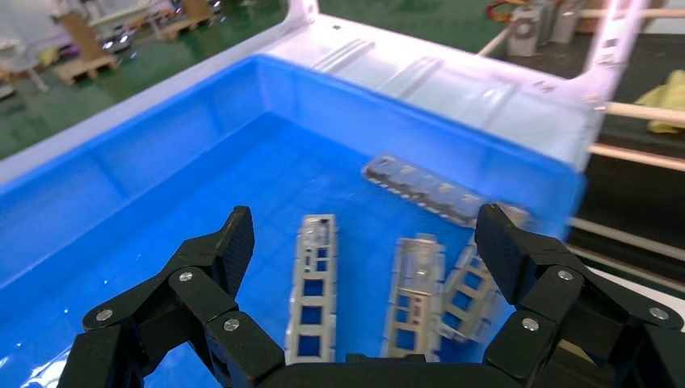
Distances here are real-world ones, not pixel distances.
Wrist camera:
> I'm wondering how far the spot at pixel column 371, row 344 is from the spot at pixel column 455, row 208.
The spot at pixel column 371, row 344 lies at a distance from the spot at pixel column 455, row 208 of about 13.9 cm.
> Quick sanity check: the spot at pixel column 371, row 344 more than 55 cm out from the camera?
Nope
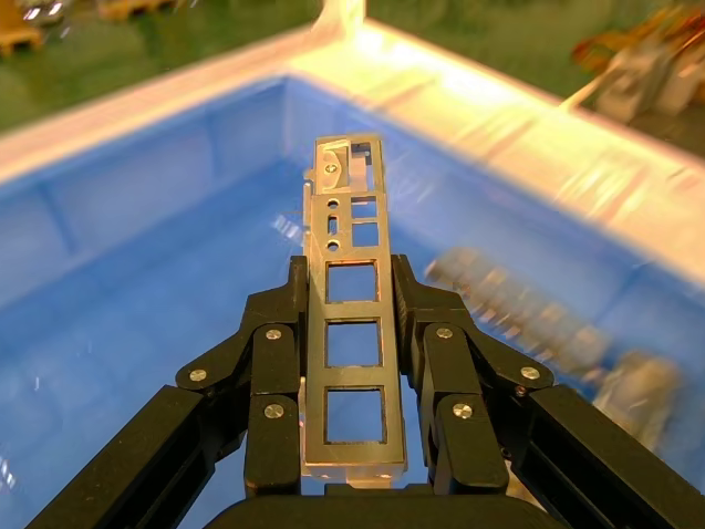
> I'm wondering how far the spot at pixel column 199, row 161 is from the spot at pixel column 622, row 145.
The spot at pixel column 199, row 161 lies at a distance from the spot at pixel column 622, row 145 of about 41.8 cm.
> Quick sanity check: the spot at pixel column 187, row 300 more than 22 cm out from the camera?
Yep
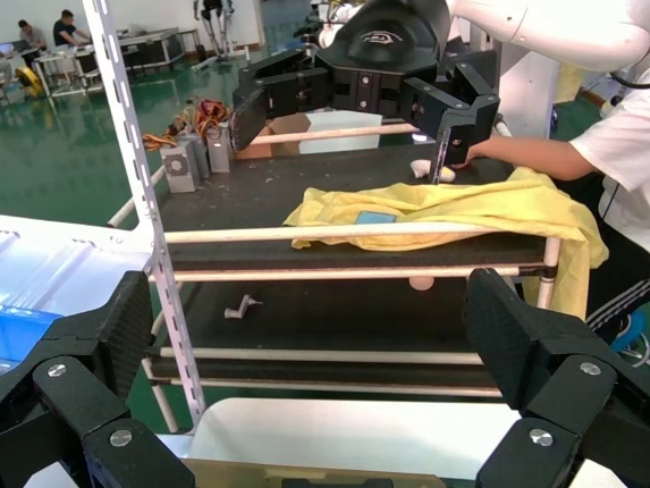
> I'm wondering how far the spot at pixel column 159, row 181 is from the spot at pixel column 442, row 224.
The spot at pixel column 159, row 181 lies at a distance from the spot at pixel column 442, row 224 of about 94.4 cm.
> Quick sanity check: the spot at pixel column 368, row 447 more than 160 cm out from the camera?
Nope
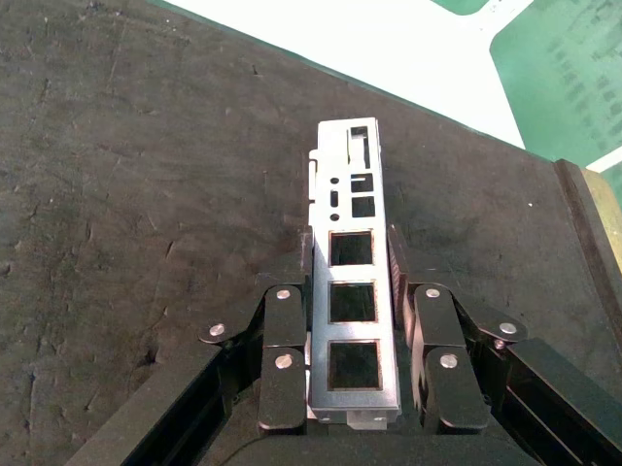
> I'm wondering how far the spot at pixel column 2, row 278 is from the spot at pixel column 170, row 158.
The spot at pixel column 2, row 278 lies at a distance from the spot at pixel column 170, row 158 of about 7.1 cm.
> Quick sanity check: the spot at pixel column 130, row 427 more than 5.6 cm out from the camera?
Yep
